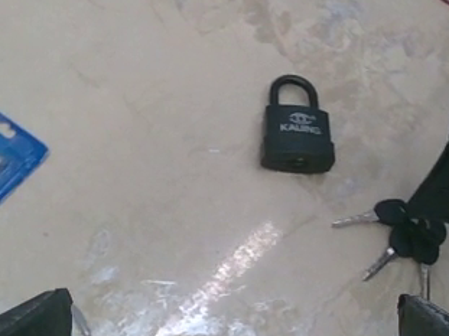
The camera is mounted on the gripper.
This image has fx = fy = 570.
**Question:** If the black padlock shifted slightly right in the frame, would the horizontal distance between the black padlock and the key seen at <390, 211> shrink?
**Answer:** Yes

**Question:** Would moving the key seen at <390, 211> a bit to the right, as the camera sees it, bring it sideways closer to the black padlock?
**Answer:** No

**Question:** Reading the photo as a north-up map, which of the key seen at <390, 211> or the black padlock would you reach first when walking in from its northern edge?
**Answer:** The black padlock

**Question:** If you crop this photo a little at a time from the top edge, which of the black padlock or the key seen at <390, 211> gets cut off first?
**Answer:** The black padlock

